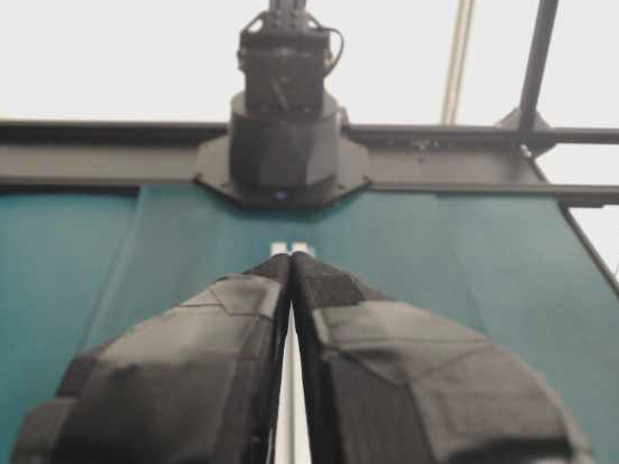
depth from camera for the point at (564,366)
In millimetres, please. Depth: 494 millimetres.
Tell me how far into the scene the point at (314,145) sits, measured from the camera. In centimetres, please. Its depth is about 69.4 centimetres.
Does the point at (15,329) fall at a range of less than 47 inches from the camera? yes
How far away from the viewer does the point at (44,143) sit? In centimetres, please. Approximately 80.9 centimetres.
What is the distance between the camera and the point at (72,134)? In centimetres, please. I'd estimate 83.4 centimetres.
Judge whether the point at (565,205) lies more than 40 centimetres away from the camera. yes
